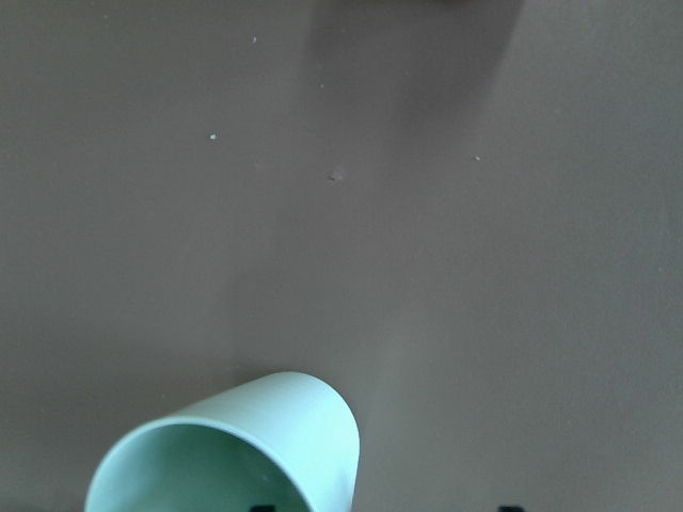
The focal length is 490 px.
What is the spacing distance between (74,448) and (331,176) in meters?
0.186

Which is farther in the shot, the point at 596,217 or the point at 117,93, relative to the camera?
the point at 117,93

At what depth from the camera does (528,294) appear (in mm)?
192

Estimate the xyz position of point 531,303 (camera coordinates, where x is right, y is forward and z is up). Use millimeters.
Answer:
(73, 191, -19)

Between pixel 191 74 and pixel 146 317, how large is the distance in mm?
113

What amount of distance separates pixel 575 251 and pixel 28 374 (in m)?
0.262

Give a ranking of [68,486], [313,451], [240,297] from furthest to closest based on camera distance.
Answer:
[68,486]
[240,297]
[313,451]

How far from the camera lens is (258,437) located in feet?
0.441

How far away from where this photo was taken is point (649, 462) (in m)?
0.185

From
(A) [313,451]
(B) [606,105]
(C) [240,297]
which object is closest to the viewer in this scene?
(A) [313,451]

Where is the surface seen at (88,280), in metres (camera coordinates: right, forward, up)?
(-0.123, 0.237, -0.012)

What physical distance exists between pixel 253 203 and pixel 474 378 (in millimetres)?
118

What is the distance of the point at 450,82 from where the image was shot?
19.4 cm

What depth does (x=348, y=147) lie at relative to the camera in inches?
8.04

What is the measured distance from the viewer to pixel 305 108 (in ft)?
0.681

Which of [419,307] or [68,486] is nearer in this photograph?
[419,307]

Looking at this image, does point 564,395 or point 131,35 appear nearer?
point 564,395

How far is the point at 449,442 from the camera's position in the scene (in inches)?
7.95

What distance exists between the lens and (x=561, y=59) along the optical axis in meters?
0.184

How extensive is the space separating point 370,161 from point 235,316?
0.090 meters

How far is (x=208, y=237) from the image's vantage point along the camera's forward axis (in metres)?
0.221

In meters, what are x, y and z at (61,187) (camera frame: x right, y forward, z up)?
(-0.136, 0.238, 0.032)

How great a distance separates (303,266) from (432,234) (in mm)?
56
